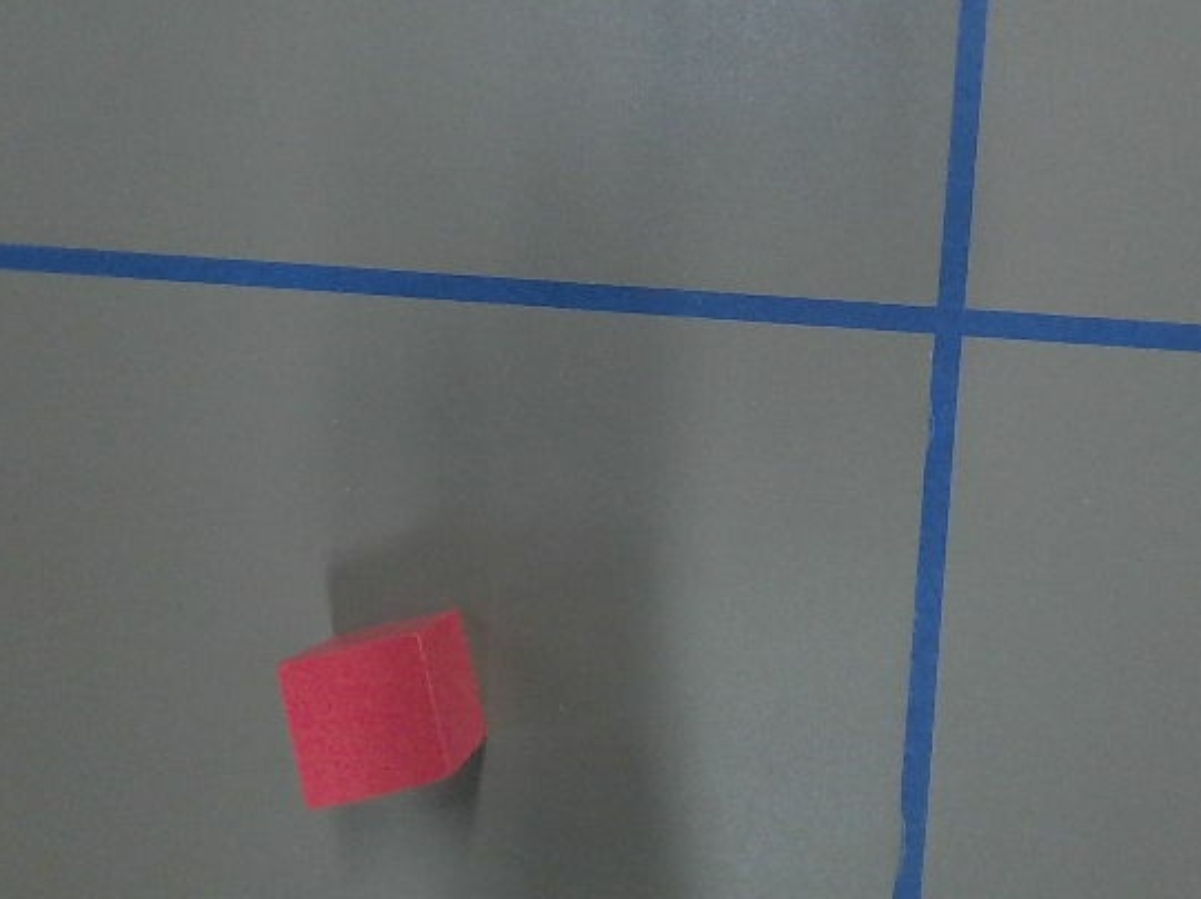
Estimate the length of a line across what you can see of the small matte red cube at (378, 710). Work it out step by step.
Actual span ≈ 6.7 cm
Opposite edges: (292, 730), (478, 689)
Span in the image = √((478 - 292)² + (730 - 689)²) = 190 px
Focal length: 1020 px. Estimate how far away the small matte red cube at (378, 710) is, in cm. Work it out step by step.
Depth = focal length × actual span / span in the image = 1020 × 6.7 / 190 = 36.0 cm
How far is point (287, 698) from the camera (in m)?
0.339
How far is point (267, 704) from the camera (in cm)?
39.5
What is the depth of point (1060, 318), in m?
0.380
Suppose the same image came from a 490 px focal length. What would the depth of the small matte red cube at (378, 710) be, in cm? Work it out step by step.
Depth = focal length × actual span / span in the image = 490 × 6.7 / 190 = 17.3 cm
